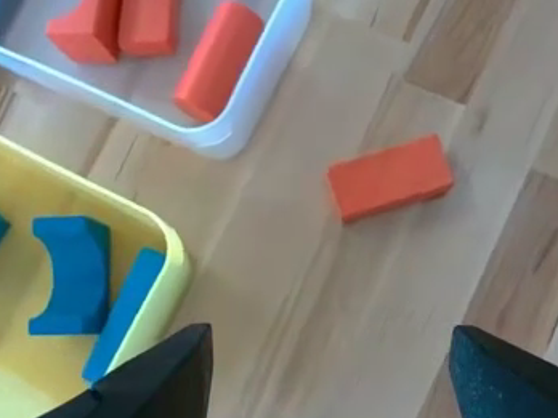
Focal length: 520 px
### Which side edge of the frame is the red-orange block at <395, 176> farthest from: right or left? Answer in JSON.
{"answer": "left"}

### If you extend the line from the red-orange block at <395, 176> through the red-orange bar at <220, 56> beyond the red-orange bar, does it keep heading left or right horizontally? Answer in JSON.
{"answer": "left"}

